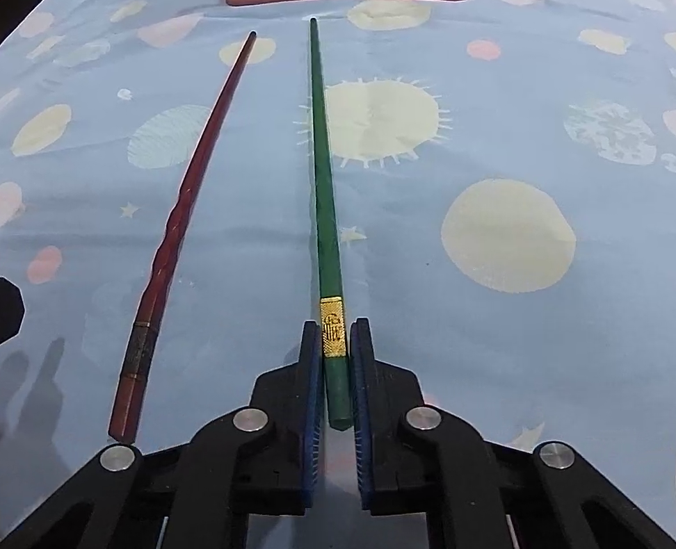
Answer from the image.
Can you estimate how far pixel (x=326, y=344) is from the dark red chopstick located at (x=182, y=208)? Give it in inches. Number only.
3.3
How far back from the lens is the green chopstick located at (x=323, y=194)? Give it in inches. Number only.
6.3
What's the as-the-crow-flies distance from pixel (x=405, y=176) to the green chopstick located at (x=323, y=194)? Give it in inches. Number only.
1.3
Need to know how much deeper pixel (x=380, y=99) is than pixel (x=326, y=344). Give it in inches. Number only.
2.8
